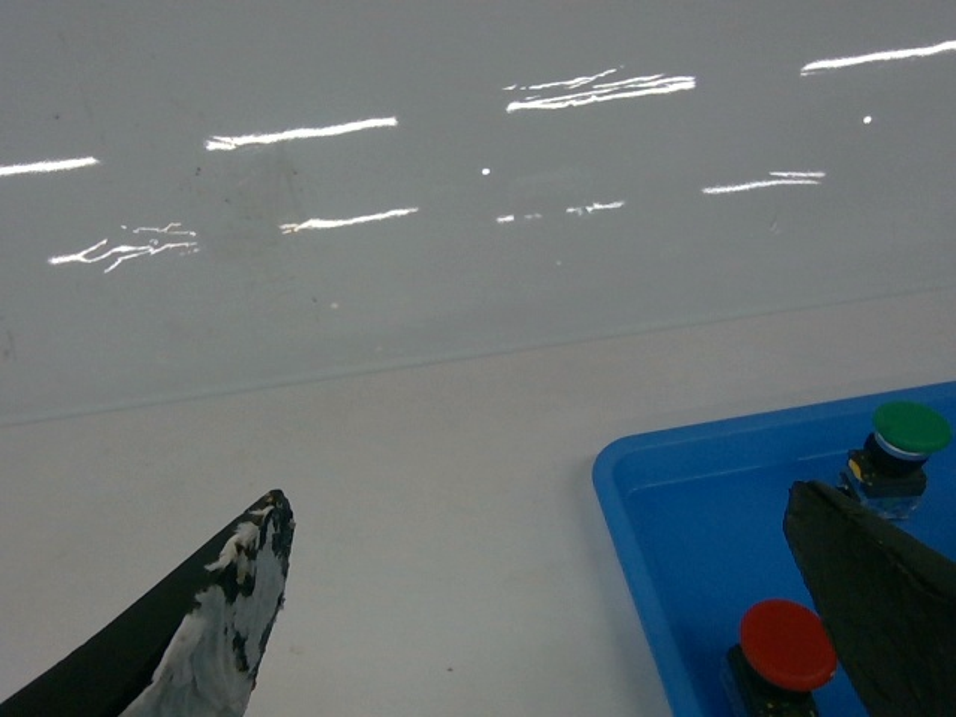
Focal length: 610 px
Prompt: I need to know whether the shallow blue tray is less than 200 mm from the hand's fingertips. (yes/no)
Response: No.

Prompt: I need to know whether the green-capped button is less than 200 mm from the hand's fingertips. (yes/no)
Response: No.

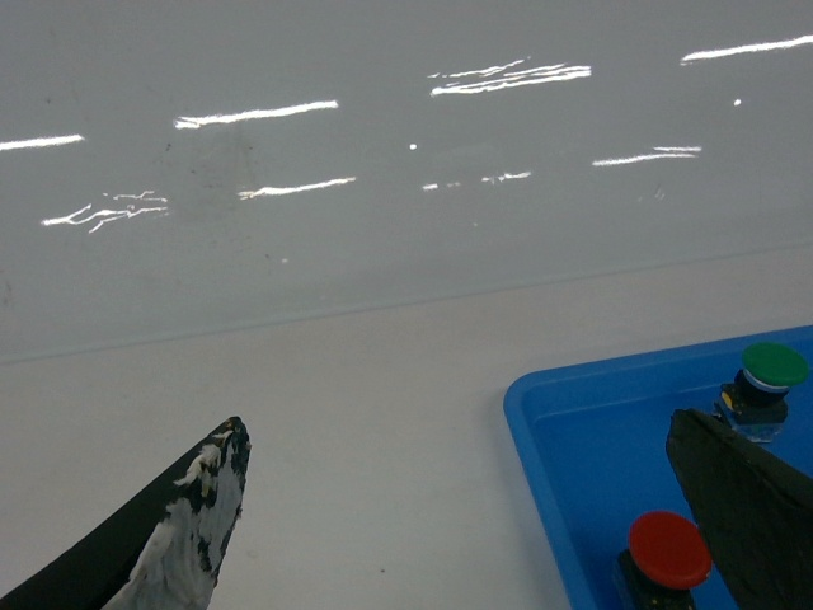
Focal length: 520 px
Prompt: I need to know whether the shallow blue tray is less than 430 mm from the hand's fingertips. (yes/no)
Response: Yes.

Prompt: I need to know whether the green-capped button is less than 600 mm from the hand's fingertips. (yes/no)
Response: Yes.

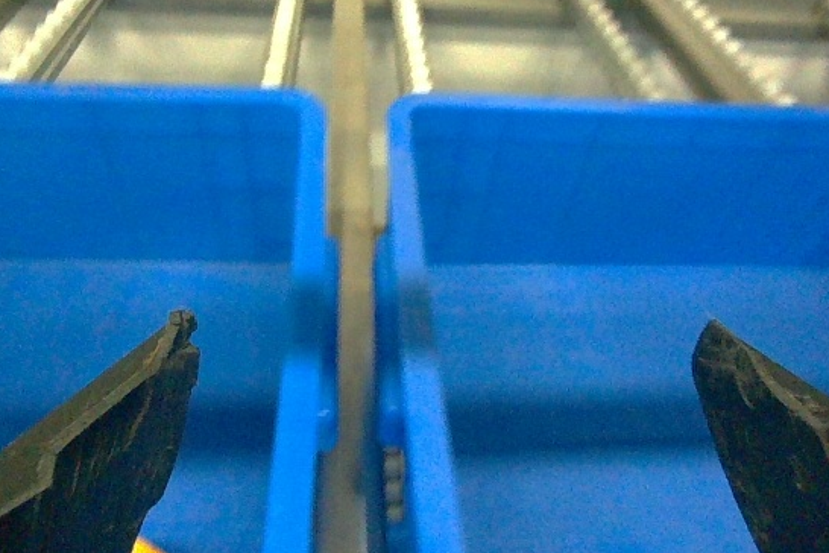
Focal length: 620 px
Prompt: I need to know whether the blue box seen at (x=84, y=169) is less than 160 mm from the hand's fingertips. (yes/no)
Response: No.

